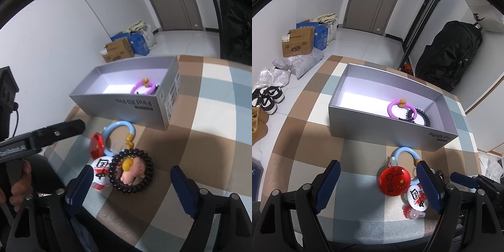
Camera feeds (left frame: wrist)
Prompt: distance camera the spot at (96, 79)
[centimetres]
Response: 25.5 centimetres

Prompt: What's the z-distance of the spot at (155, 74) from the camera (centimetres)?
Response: 19.3 centimetres

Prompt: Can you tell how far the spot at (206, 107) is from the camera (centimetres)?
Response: 14.3 centimetres

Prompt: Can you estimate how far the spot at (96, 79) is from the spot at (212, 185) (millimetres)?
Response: 285 millimetres

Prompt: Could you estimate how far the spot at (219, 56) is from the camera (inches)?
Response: 30.9 inches

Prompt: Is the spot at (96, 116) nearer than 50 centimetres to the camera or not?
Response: Yes

